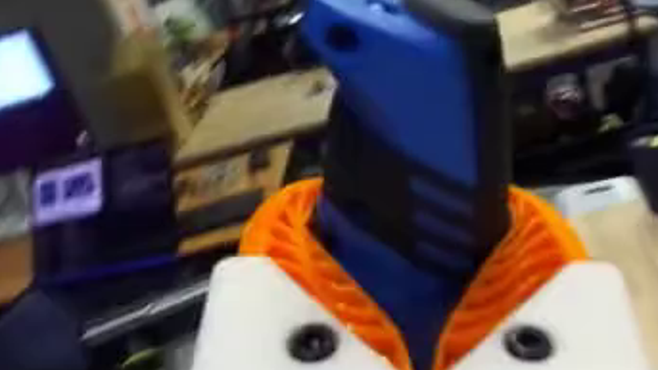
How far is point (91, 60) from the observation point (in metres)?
2.59

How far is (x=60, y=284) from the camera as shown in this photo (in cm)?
120.3

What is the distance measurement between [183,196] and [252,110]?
0.72 metres

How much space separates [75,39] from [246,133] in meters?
0.84

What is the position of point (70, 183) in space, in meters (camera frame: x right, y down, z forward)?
(-0.430, -0.005, 1.230)

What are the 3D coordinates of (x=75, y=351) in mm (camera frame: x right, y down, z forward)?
(-325, 216, 964)

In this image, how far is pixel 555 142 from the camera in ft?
8.13

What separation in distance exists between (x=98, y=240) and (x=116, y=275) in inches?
2.71

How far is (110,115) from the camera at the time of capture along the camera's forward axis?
7.947 ft

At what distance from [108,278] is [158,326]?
2.820 feet

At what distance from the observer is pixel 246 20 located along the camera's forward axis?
16.703ft

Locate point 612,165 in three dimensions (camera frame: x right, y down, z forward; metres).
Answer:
(0.919, -0.061, 2.190)

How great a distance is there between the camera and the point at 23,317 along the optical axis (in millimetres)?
1124

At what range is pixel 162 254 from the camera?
1126 mm

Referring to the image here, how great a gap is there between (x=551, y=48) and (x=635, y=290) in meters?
1.74

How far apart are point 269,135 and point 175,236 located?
963 millimetres

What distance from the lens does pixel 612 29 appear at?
7.580ft

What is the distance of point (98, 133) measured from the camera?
242.8 cm
